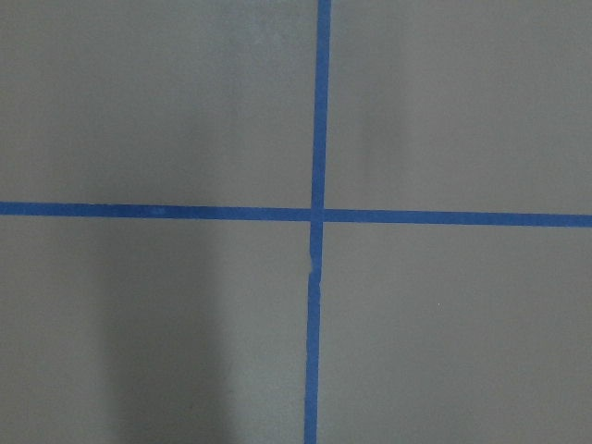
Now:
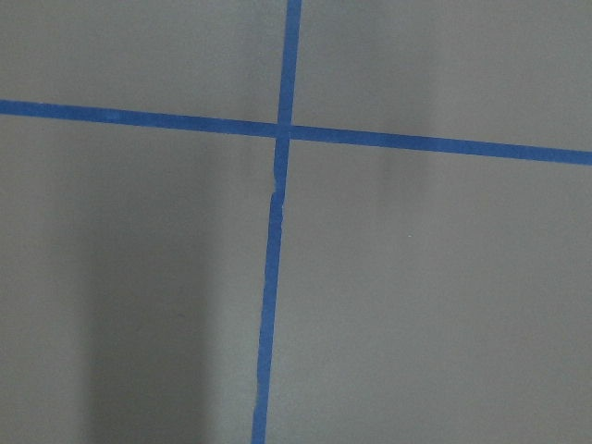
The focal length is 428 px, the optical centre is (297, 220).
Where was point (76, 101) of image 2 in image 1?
[123, 200]
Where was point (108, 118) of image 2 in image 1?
[154, 214]
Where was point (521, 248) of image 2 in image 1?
[542, 308]
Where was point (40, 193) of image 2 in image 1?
[94, 287]
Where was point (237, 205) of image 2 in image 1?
[277, 286]
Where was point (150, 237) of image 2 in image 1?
[198, 321]
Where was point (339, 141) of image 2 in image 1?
[369, 220]
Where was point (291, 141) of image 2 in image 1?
[325, 223]
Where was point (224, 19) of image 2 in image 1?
[257, 116]
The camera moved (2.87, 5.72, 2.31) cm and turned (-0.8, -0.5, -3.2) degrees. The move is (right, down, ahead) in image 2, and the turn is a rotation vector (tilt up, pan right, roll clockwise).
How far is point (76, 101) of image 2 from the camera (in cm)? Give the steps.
In image 1: (123, 200)
Lens distortion: small
Without the rotation = (123, 200) rotated by (0.8, 0.5, 3.2) degrees = (129, 185)
Shift in y = 185 - 101 = 84 px
Pixels from centre = 185 - 220 = -35 px
Depth = (focal length × move down - pixels from centre × move ahead) / shift = (428 × 5.72 - (-35) × 2.31) / 84 = (2448.16 - (-80.85)) / 84 = 2529.01 / 84 = 30.1 cm
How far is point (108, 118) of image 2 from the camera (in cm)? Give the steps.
In image 1: (154, 214)
Lens distortion: small
Without the rotation = (154, 214) rotated by (0.8, 0.5, 3.2) degrees = (159, 200)
Shift in y = 200 - 118 = 82 px
Pixels from centre = 200 - 220 = -20 px
Depth = (focal length × move down - pixels from centre × move ahead) / shift = (428 × 5.72 - (-20) × 2.31) / 82 = (2448.16 - (-46.2)) / 82 = 2494.36 / 82 = 30.4 cm
